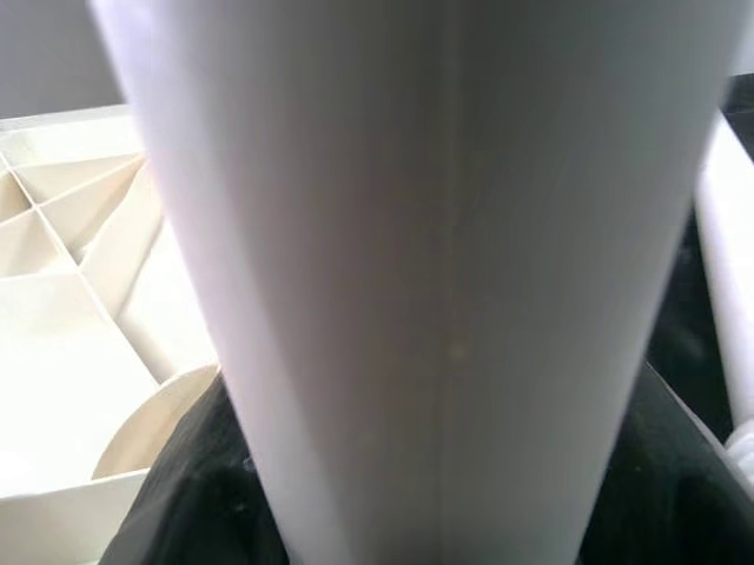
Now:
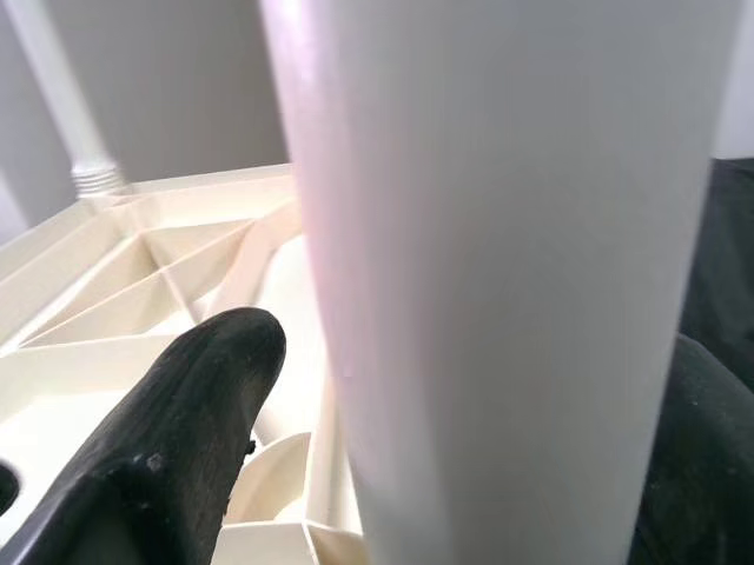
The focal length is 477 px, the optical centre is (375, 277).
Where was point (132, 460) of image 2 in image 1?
moved
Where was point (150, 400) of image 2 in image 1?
on the gripper
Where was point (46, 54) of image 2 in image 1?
out of view
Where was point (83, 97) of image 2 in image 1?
out of view
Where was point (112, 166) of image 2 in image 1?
out of view
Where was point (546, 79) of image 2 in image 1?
out of view
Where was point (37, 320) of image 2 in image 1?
out of view
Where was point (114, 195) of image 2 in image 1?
out of view
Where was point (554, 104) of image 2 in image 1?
out of view
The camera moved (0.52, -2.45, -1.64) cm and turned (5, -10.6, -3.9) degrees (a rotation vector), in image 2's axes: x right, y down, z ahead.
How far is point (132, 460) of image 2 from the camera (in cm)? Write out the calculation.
In image 1: it moved, so can't triangulate
Depth ≈ 5.6 cm
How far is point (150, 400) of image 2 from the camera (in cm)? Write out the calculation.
In image 1: it moves with the camera, so can't triangulate
Depth ≈ 6.3 cm
